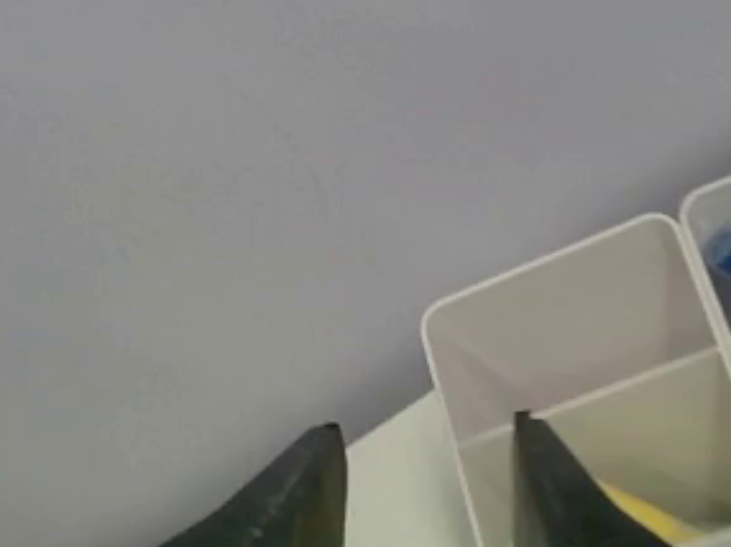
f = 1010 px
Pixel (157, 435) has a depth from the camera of 529 mm.
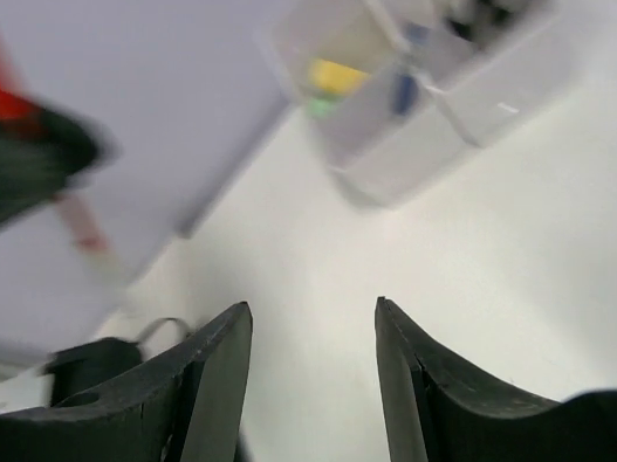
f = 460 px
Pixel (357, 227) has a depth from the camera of 422 mm.
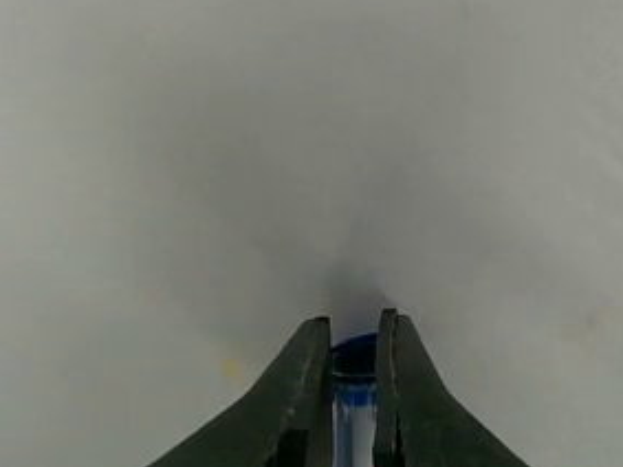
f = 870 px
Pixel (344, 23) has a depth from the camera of 139 mm.
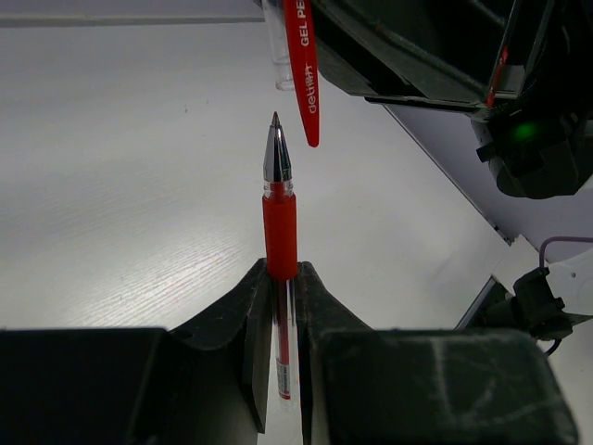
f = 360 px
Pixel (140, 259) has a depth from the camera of 395 mm.
